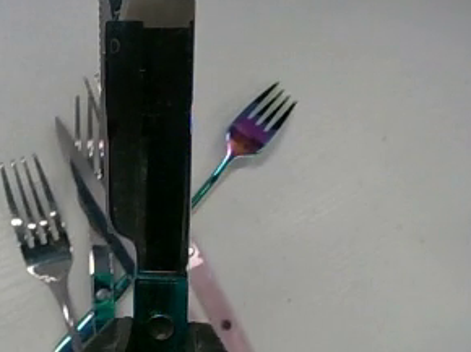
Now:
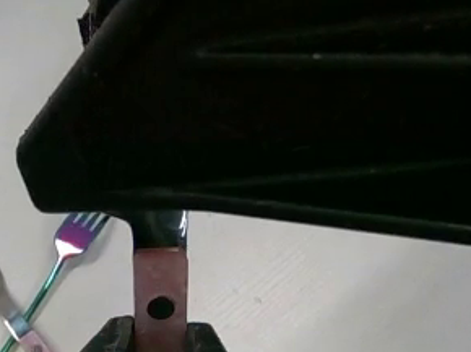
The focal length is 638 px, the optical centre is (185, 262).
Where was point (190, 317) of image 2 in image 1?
[351, 245]
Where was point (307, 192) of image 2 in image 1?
moved
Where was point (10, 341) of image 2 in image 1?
hidden
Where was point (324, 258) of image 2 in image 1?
out of view
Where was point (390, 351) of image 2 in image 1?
out of view
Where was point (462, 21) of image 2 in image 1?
out of view
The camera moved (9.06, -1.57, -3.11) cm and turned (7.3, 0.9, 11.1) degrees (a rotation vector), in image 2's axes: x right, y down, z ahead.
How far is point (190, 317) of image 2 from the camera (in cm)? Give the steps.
Same point in image 1: (351, 245)
Lens distortion: small
With the camera's turn undone = (351, 245) rotated by (-7.3, -0.9, -11.1) degrees = (342, 295)
Shift in x = 342 − 190 = 152 px
Pixels from centre = 342 − 185 = 157 px
Depth = (focal length × move right − pixels from centre × move ahead) ÷ shift = (638 × 9.06 − 157 × (-3.11)) ÷ 152 = (5780.28 − (-488.27)) ÷ 152 = 6268.55 ÷ 152 = 41.2 cm
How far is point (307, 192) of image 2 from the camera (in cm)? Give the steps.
Same point in image 1: it moved, so can't triangulate
Depth ≈ 9.2 cm
